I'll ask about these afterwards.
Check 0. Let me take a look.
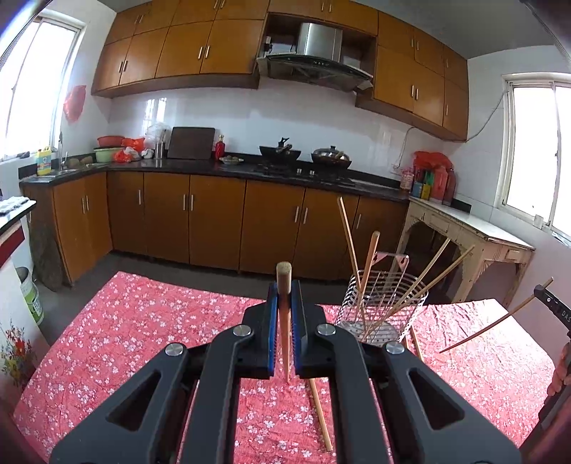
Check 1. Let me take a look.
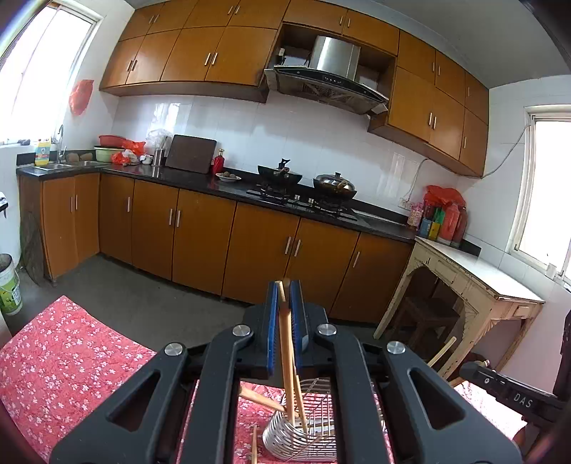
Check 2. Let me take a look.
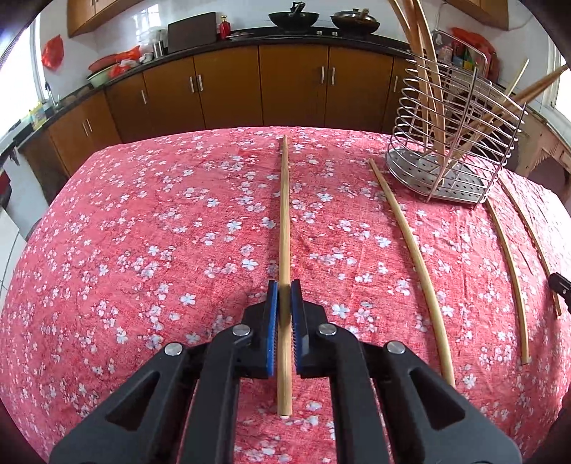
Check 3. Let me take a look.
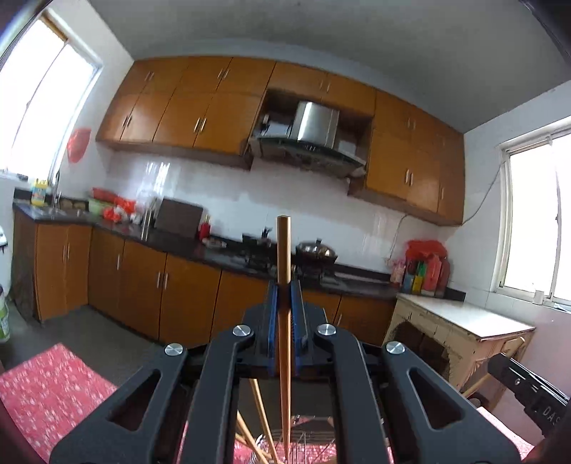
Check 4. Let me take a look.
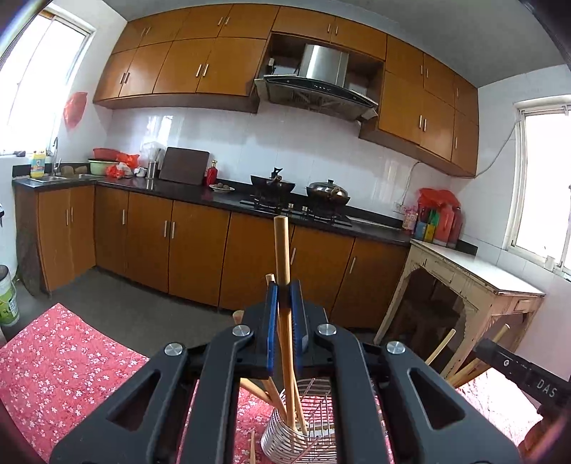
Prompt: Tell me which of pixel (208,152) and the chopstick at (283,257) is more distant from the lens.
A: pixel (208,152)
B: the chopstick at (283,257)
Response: A

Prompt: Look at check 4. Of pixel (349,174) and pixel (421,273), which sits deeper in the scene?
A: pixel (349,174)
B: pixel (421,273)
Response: A

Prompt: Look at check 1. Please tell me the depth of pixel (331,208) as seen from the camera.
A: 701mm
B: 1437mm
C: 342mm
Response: B

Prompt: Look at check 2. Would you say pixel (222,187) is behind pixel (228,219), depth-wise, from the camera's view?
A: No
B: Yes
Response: B

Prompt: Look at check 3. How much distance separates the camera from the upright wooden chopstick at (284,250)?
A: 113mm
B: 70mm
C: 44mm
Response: A

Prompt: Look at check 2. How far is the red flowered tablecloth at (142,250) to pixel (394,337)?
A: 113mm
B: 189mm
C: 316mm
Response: B

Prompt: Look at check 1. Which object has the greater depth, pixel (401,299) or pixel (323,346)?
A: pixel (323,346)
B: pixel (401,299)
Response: B

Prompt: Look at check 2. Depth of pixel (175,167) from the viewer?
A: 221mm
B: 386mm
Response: A

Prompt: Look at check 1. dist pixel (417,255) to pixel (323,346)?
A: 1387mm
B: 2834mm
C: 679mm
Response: A

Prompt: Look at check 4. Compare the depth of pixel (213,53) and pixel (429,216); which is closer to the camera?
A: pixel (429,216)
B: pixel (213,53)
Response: B

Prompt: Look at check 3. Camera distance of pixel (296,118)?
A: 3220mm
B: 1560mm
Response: B

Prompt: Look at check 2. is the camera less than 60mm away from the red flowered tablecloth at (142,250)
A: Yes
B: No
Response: B

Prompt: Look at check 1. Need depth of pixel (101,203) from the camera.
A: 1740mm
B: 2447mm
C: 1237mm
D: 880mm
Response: C

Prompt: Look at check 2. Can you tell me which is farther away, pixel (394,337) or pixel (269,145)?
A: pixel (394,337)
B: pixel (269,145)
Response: B

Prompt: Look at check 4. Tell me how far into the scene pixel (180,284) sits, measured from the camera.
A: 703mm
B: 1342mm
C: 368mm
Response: B

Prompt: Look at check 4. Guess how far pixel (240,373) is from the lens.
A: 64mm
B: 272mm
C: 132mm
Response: A

